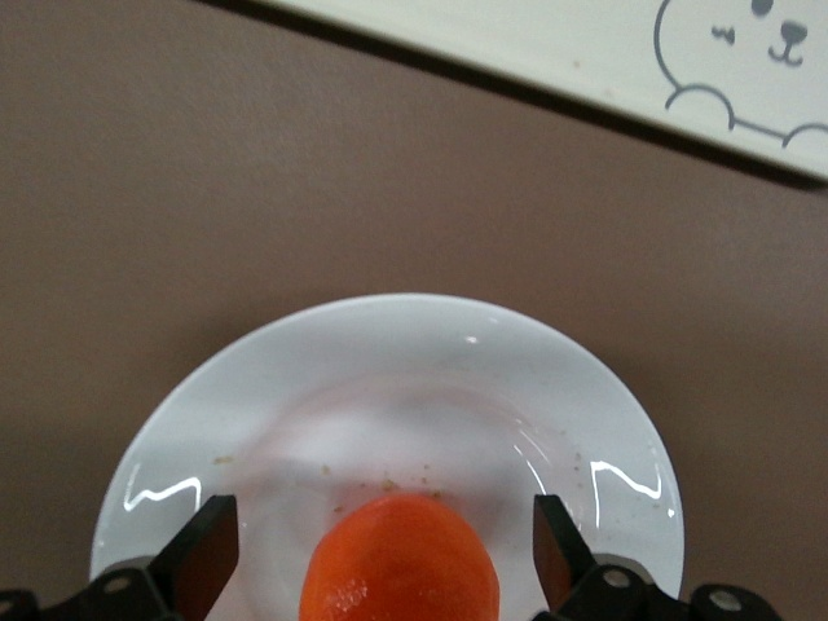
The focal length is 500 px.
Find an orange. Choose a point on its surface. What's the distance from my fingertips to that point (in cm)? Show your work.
Where the fingertips would meet: pixel (386, 505), depth ≈ 16.4 cm
Orange: pixel (404, 559), depth ≈ 15.8 cm
Ahead = object depth − fingertip depth = 15.8 − 16.4 = -0.6 cm
Right of the fingertips ≈ 0.6 cm
Down from the fingertips ≈ 1.5 cm
Distance = √(ahead² + right² + down²) = √((-0.6)² + 0.6² + 1.5²) = 1.7 cm
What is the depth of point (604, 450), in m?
0.198
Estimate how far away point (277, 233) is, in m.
0.198
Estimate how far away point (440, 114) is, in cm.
19.8
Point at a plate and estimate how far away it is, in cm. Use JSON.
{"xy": [456, 400], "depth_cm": 20.8}
